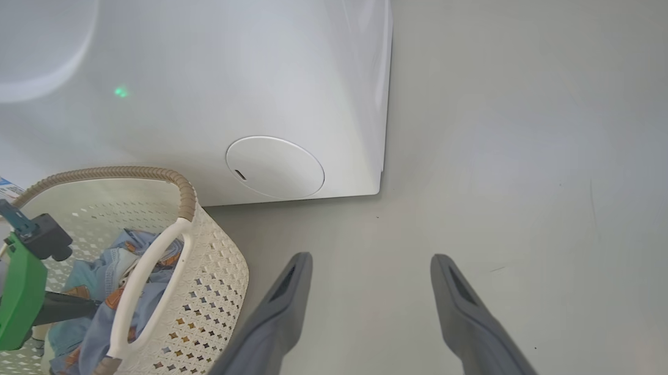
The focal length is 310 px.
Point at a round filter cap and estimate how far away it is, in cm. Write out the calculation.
Pixel: (275, 167)
Edges: (228, 148), (321, 187)
Size in the image = sqrt((321 - 228)**2 + (187 - 148)**2) = 101 px
Physical size ~ 10.1 cm
Distance from the camera = focal length * physical size / size in the image = 310 * 10.1 / 101 = 31.0 cm
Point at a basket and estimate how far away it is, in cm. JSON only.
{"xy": [215, 281], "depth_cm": 28.4}
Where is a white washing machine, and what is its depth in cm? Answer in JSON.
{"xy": [215, 85], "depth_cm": 23.4}
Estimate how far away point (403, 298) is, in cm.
30.7
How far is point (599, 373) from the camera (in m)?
0.24
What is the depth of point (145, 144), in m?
0.31
